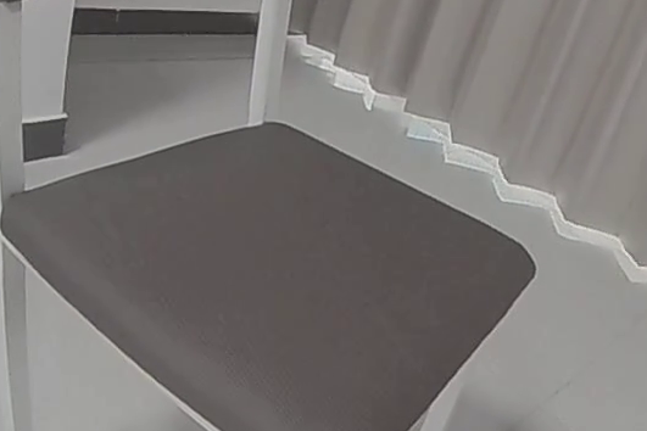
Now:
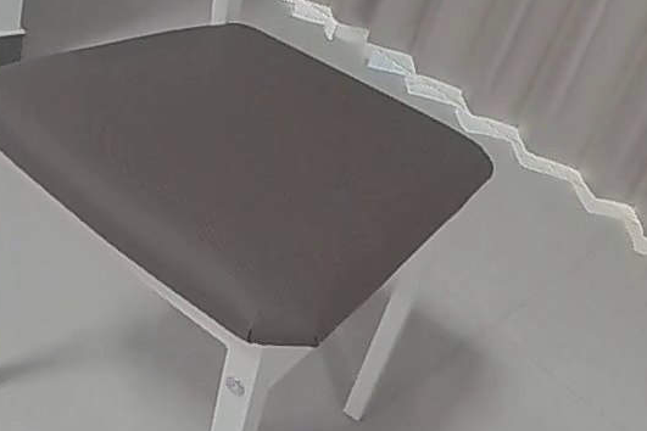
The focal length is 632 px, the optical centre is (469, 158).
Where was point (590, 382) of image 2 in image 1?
out of view
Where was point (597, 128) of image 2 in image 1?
[637, 194]
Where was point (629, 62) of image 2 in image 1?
out of view
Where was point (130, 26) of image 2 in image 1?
[172, 104]
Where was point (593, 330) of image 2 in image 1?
[642, 405]
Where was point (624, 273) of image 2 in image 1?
out of view
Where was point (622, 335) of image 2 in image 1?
out of view
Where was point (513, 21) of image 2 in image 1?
[551, 88]
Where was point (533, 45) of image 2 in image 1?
[571, 112]
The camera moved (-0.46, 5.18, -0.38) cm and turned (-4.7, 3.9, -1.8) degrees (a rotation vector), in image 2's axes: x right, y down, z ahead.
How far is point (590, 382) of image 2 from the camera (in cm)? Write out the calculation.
In image 1: out of view, so can't triangulate
Depth by eye ≈ 109.7 cm
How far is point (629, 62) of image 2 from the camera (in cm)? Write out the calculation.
In image 1: out of view, so can't triangulate
Depth by eye ≈ 166.5 cm
